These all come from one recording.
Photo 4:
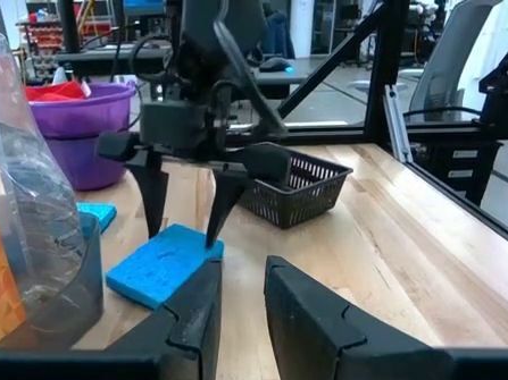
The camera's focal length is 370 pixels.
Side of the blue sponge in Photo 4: left.
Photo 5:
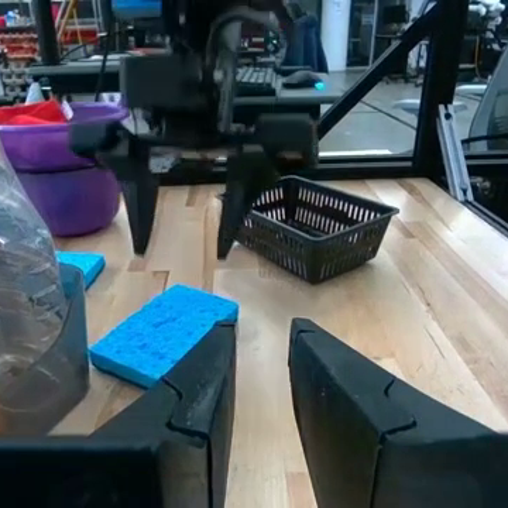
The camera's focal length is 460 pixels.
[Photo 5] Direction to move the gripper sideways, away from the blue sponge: right.
